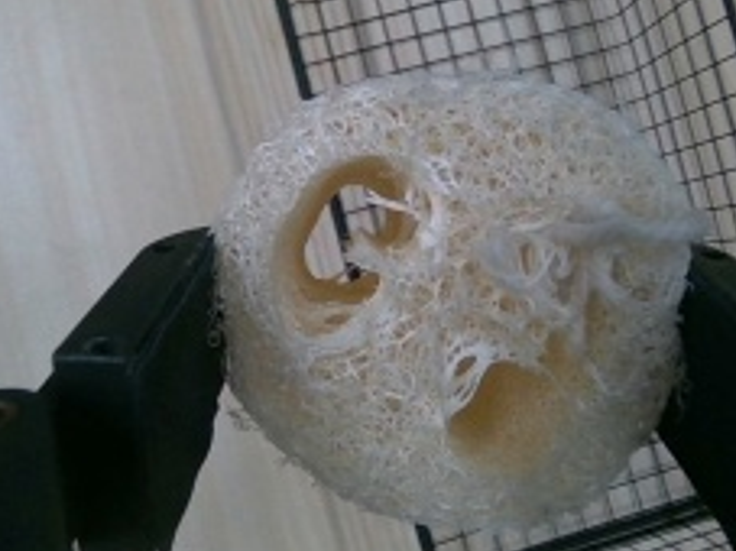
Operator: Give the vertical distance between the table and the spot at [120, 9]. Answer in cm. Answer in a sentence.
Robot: It's 0.0 cm up.
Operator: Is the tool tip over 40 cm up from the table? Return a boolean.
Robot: false
